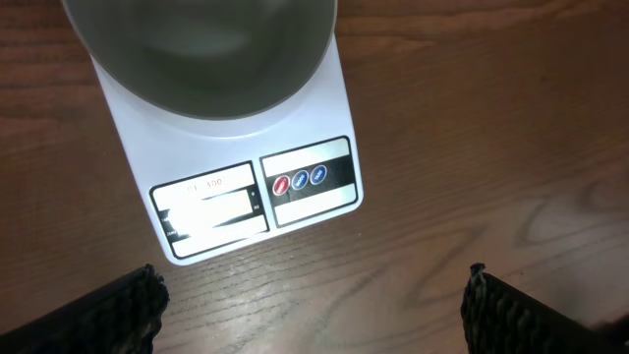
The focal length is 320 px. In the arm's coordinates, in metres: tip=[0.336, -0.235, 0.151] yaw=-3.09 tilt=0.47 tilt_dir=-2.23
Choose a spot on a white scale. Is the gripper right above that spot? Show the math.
White scale: at (246, 178)
Spot straight below the gripper: (252, 204)
Gap right in the picture: about -0.005 m
Gap up in the picture: about 0.019 m
Picture right, in the arm's axes = (cos(yaw), sin(yaw)) = (cos(-3.09), sin(-3.09)) = (-0.999, -0.052)
Picture up, in the arm's axes = (-sin(yaw), cos(yaw)) = (0.052, -0.999)
Move = gap right * picture right + gap up * picture up = -0.005 * (-0.999, -0.052) + 0.019 * (0.052, -0.999) = (0.006, -0.019) m
Target = tip + move = (0.336, -0.235) + (0.006, -0.019) = (0.342, -0.254) m
Distance to move = sqrt(0.006^2 + (-0.019)^2) = 0.01992 m
Lined up (within 0.02 m)? 0.01992 < 0.02, so yes
